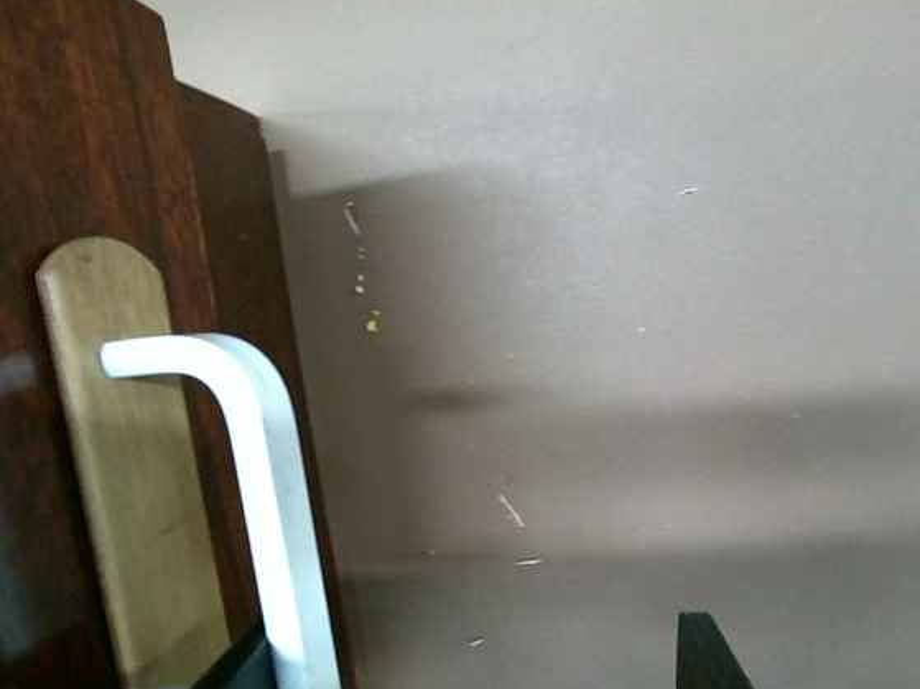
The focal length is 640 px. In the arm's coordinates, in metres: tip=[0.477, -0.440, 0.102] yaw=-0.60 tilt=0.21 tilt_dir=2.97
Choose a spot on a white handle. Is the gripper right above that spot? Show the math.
White handle: at (242, 379)
Spot straight below the gripper: (558, 485)
Error right in the picture ≈ -0.039 m
Error up in the picture ≈ 0.070 m
Picture right, in the arm's axes = (cos(yaw), sin(yaw)) = (cos(-0.60), sin(-0.60)) = (0.825, -0.565)
Picture up, in the arm's axes = (-sin(yaw), cos(yaw)) = (0.565, 0.825)
Move = error right × picture right + error up × picture up = -0.039 × (0.825, -0.565) + 0.070 × (0.565, 0.825) = (0.007, 0.080) m
Goal = tip + move = (0.477, -0.440) + (0.007, 0.080) = (0.484, -0.360) m
Distance to move = √(0.007² + 0.080²) = 0.080 m
Lined up (within 0.02 m)? 0.080 ≥ 0.02, so no
